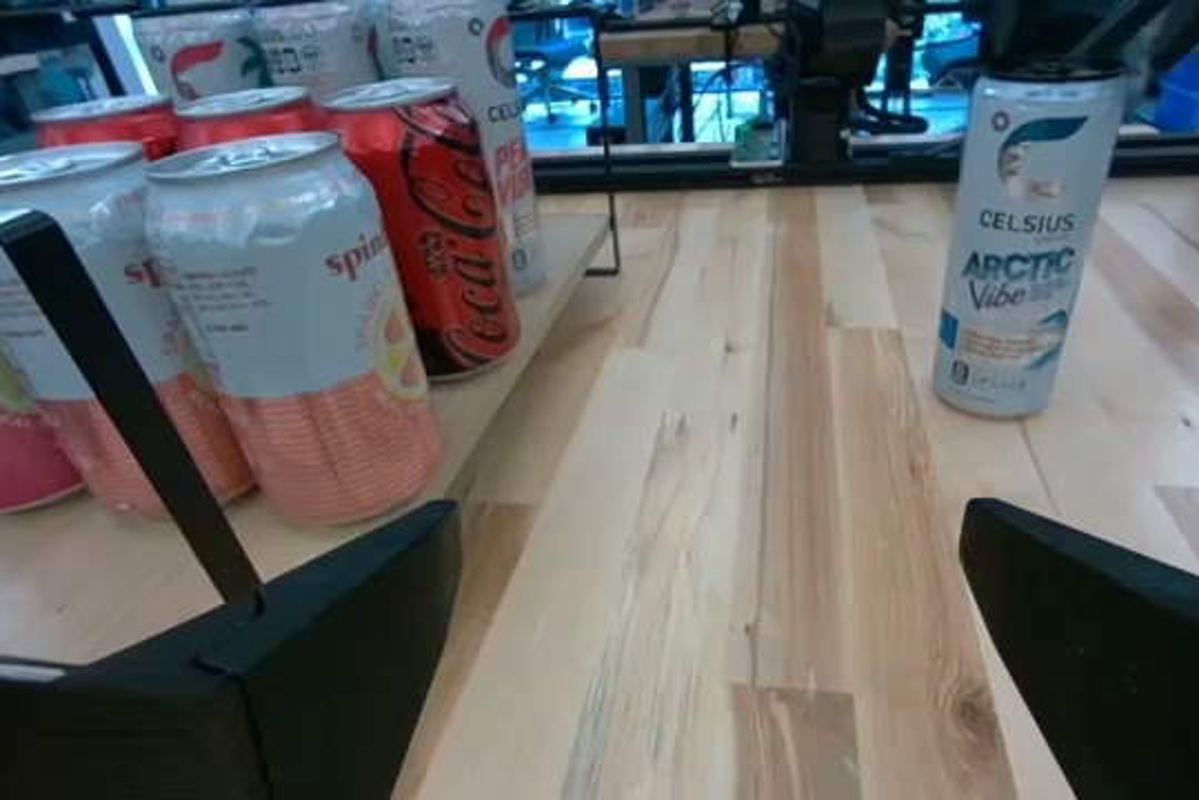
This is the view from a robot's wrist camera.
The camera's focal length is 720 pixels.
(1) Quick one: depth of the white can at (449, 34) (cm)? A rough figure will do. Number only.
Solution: 35
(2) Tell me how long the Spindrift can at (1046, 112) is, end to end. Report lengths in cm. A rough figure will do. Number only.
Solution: 16
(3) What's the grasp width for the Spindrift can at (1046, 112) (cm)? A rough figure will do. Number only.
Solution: 6
